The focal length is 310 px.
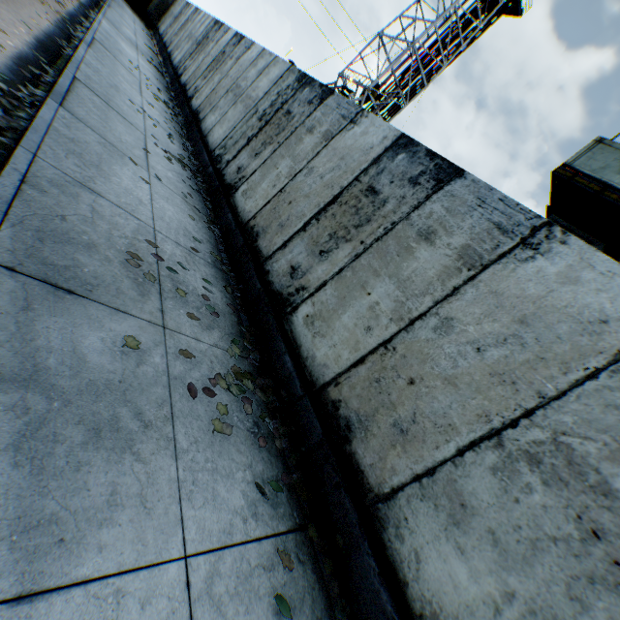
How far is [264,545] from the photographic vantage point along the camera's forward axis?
2.38 metres

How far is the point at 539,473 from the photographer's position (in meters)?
2.28

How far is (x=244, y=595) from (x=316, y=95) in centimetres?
754

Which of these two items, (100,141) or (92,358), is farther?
(100,141)

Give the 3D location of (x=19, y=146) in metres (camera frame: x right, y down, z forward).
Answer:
(-2.93, -1.65, 3.13)

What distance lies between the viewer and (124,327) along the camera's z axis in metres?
2.67

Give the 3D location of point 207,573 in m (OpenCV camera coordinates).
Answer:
(-0.63, 1.64, 1.92)

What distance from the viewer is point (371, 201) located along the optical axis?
428 centimetres

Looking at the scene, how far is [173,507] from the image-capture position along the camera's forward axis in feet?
6.63

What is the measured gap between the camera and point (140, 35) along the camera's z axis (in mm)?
17828

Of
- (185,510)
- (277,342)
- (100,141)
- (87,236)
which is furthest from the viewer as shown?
(100,141)

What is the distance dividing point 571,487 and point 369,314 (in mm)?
2181

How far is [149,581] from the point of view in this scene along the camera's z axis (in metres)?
1.66

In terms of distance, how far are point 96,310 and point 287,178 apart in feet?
13.7

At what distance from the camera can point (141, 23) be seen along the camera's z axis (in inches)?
914

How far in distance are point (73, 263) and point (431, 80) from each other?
34778 millimetres

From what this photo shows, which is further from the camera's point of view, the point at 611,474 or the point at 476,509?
the point at 476,509

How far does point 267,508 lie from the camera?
8.67 feet

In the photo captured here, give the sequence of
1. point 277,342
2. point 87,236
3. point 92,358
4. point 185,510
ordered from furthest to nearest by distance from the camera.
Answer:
point 277,342 > point 87,236 > point 92,358 > point 185,510

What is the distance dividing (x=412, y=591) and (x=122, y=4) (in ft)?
107

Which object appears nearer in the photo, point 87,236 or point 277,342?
point 87,236

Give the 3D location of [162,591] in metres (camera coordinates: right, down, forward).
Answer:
(-0.80, 1.52, 1.68)

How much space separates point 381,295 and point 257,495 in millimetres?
2369
